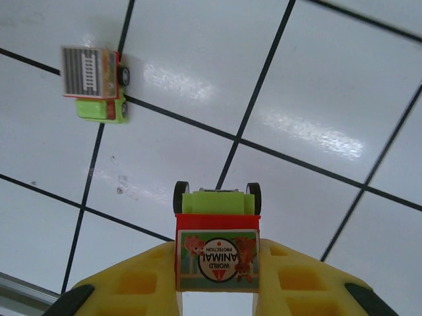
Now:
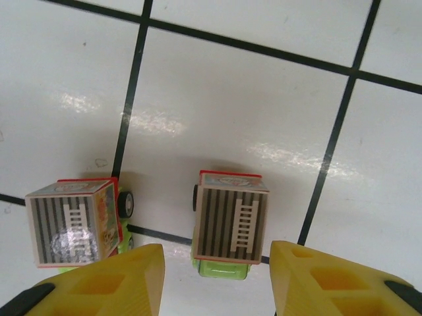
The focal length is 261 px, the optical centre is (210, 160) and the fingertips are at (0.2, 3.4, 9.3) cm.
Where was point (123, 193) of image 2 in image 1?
[121, 68]
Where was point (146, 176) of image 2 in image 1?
[139, 58]
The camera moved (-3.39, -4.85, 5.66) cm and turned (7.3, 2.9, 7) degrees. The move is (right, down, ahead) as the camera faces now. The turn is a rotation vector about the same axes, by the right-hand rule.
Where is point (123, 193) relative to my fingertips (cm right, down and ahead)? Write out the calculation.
Same point in image 1: (121, 68)
Lens distortion: small
Without the rotation = (121, 68) rotated by (-7.3, -2.9, -7) degrees = (101, 114)
Shift in y = 114 − 193 = -79 px
Pixels from centre = 114 − 160 = -46 px
Depth = (focal length × move down − pixels from centre × move ahead) / shift = (261 × (-4.85) − (-46) × 5.66) / (-79) = (-1265.85 − (-260.36)) / (-79) = -1005.49 / (-79) = 12.7 cm
Right of the camera = (x − centre x) × depth / focal length = (123 − 210) × 12.7 / 261 = -4.2 cm
Down from the camera = (y − centre y) × depth / focal length = (193 − 160) × 12.7 / 261 = 1.6 cm
Offset = (right, down, depth) − fingertips = (-4.2, 1.6, 12.7) − (0.2, 3.4, 9.3) = (-4.4, -1.8, 3.4) cm
Between the fingers? no
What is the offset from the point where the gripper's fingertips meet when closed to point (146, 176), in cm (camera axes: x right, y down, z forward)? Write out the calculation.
Same point in image 1: (139, 58)
Lens distortion: small
Without the rotation = (139, 58) rotated by (-7.3, -2.9, -7) degrees = (118, 103)
Shift in y = 103 − 176 = -73 px
Pixels from centre = 103 − 160 = -57 px
Depth = (focal length × move down − pixels from centre × move ahead) / shift = (261 × (-4.85) − (-57) × 5.66) / (-73) = (-1265.85 − (-322.62)) / (-73) = -943.23 / (-73) = 12.9 cm
Right of the camera = (x − centre x) × depth / focal length = (146 − 210) × 12.9 / 261 = -3.2 cm
Down from the camera = (y − centre y) × depth / focal length = (176 − 160) × 12.9 / 261 = 0.8 cm
Offset = (right, down, depth) − fingertips = (-3.2, 0.8, 12.9) − (0.2, 3.4, 9.3) = (-3.4, -2.6, 3.6) cm
Between the fingers? no
